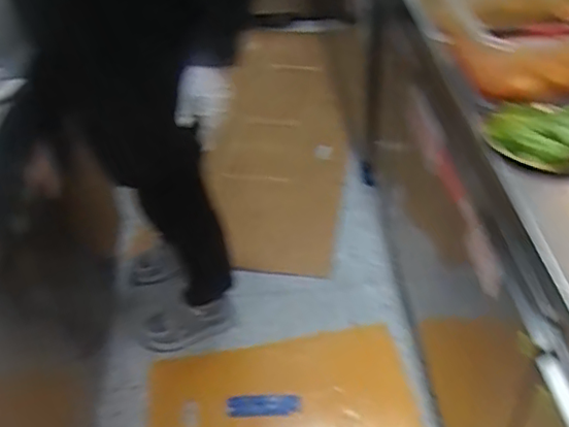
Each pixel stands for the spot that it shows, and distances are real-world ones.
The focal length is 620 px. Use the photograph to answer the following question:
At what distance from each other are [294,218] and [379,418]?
2.049ft

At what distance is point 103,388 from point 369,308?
67.2cm

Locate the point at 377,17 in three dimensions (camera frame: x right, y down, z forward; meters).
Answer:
(0.248, -0.521, 1.628)

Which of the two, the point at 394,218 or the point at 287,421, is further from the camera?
the point at 394,218

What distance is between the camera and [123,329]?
1540 millimetres

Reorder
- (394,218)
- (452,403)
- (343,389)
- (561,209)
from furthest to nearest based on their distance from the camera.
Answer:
(394,218) > (343,389) > (452,403) > (561,209)

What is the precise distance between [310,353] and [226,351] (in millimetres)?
209

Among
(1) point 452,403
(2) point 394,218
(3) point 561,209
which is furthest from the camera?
(2) point 394,218

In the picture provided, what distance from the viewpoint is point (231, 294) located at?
1.580 m

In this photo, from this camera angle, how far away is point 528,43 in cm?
90.6

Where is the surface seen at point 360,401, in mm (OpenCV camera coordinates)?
(181, 446, 1491)

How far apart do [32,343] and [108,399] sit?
0.694 ft

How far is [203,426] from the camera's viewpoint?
142.4 cm

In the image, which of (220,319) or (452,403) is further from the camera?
(220,319)

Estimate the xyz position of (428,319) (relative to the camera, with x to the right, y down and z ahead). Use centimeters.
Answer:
(35.8, 26.3, 154.7)

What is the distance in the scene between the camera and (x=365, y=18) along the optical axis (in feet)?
5.535

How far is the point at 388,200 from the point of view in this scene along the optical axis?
1750mm

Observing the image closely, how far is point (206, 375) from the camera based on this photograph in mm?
1513

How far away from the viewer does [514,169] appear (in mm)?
875

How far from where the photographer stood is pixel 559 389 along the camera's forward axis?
0.731 m

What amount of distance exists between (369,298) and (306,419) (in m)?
0.347

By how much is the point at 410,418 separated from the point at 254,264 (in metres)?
0.576

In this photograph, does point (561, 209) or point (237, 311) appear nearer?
point (561, 209)
